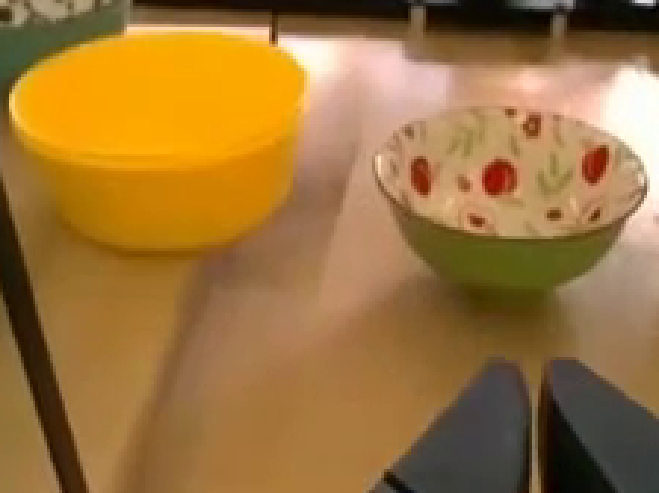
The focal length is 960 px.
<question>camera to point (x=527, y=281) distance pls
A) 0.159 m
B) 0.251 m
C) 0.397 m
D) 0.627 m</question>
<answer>C)</answer>
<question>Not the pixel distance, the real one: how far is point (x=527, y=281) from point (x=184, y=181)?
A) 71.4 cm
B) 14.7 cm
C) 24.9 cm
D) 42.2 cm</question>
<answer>B)</answer>
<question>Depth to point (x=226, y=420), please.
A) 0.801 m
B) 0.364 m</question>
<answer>B)</answer>
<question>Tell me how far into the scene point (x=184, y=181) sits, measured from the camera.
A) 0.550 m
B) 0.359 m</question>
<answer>B)</answer>
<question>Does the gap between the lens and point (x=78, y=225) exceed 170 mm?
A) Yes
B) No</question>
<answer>A)</answer>
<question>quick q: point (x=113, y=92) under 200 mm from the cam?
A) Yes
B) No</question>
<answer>B)</answer>
